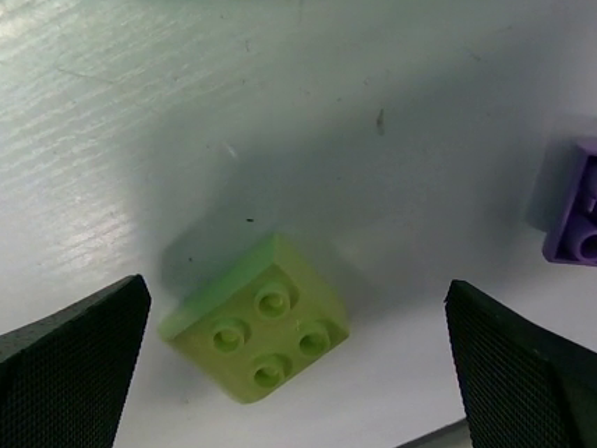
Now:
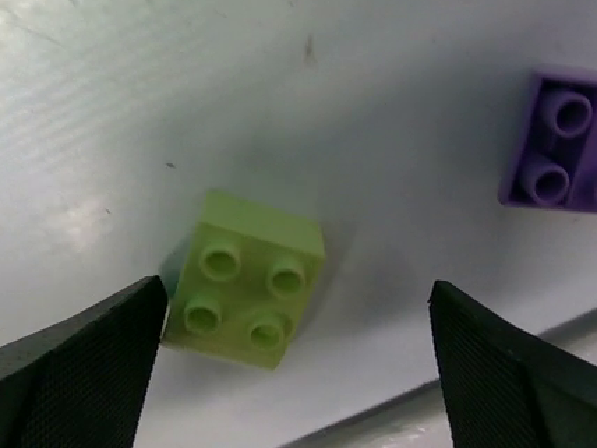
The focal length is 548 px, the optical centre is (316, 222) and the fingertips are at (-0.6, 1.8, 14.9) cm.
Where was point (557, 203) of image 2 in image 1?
out of view
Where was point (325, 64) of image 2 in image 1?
[393, 134]
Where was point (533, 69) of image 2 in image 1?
[575, 141]
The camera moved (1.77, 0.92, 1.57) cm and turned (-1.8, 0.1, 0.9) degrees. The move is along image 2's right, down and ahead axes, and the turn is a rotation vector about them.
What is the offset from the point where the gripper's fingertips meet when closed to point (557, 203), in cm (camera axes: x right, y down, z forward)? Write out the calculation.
Match in image 1: out of view, so can't triangulate
Estimated depth ≈ 13.0 cm
Right of the camera = (x - centre x) * depth / focal length = (557 - 316) * 13.0 / 548 = 5.7 cm
Down from the camera = (y - centre y) * depth / focal length = (203 - 222) * 13.0 / 548 = -0.5 cm
Offset = (right, down, depth) - fingertips = (5.7, -0.5, 13.0) - (-0.6, 1.8, 14.9) = (6.3, -2.3, -1.9) cm
Would the fingertips close on that exact spot? no
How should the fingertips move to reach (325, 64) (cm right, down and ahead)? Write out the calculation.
Match in image 1: (393, 134)
Lens distortion: small
With the camera's turn undone = (393, 134) rotated by (1.8, -0.1, -0.9) degrees = (391, 115)
Parallax in x = 391 - 325 = 66 px
Pixels from centre = 391 - 316 = 75 px
Depth = (focal length * move right - pixels from centre * move ahead) / parallax = (548 * 1.77 - 75 * 1.57) / 66 = (969.96 - 117.75) / 66 = 852.21 / 66 = 12.9 cm
Right of the camera = (x - centre x) * depth / focal length = (325 - 316) * 12.9 / 548 = 0.2 cm
Down from the camera = (y - centre y) * depth / focal length = (64 - 222) * 12.9 / 548 = -3.7 cm
Offset = (right, down, depth) - fingertips = (0.2, -3.7, 12.9) - (-0.6, 1.8, 14.9) = (0.8, -5.5, -2.0) cm
Would the fingertips close on that exact spot? no
